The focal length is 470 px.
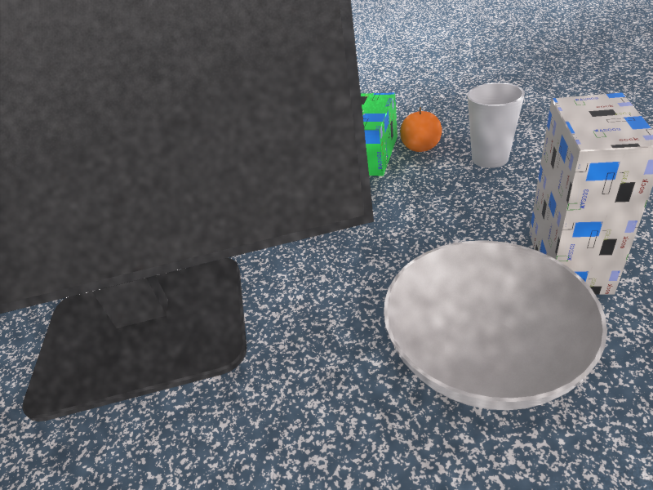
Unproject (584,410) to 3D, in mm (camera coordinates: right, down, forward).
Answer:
(206, 132, 379)

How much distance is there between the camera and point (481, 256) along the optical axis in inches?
18.34

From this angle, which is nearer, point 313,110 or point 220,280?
point 313,110

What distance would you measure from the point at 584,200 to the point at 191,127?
33.1cm

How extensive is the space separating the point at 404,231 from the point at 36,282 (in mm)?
396

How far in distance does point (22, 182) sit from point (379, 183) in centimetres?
43.2

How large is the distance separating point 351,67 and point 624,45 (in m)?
0.798

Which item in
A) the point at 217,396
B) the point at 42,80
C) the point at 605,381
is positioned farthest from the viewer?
the point at 217,396

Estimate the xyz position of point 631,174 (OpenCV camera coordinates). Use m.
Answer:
(0.242, -0.056, 0.376)

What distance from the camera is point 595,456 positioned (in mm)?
351

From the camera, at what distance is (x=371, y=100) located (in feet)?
2.323

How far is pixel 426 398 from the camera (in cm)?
40.7

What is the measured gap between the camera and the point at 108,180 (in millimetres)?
397

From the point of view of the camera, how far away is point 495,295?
46.5 centimetres

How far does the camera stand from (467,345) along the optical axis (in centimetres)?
43.7

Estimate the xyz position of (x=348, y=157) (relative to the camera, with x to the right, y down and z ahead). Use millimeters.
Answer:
(20, -80, 429)

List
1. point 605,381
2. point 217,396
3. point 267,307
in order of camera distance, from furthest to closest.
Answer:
point 267,307, point 217,396, point 605,381

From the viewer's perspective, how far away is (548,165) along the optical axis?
45.9cm

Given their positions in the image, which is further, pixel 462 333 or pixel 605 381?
pixel 462 333

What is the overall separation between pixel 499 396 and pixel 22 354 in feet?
1.617

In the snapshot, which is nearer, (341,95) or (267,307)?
(341,95)

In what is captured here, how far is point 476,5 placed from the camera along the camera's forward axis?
48.69 inches

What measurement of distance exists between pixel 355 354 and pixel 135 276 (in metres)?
0.227
